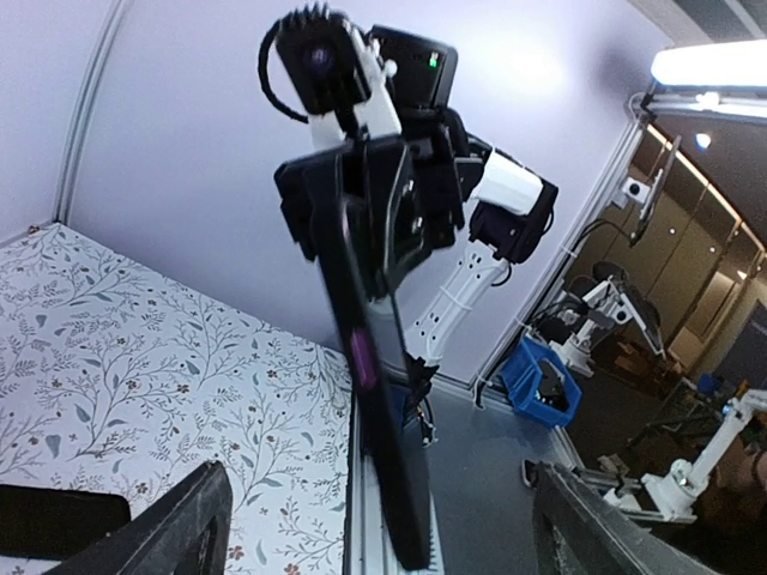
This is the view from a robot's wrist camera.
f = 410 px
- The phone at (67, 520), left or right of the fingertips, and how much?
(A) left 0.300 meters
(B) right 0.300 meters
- (A)
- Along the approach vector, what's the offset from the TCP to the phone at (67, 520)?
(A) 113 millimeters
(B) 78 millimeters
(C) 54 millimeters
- (B)
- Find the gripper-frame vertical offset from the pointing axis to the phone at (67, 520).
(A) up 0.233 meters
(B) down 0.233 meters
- (B)
